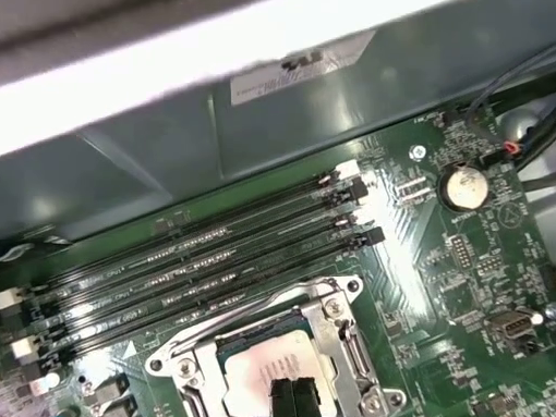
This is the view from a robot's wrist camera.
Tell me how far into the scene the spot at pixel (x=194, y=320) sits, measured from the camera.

18.9 cm

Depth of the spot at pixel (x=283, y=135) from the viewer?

15.1 cm

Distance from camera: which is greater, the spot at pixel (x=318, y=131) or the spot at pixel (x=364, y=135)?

The spot at pixel (x=364, y=135)

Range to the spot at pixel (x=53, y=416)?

17.9 cm

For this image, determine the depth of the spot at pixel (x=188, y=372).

18.2 cm

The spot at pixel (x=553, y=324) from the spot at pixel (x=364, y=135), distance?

13.0 cm

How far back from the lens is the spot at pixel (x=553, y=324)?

20.9 cm

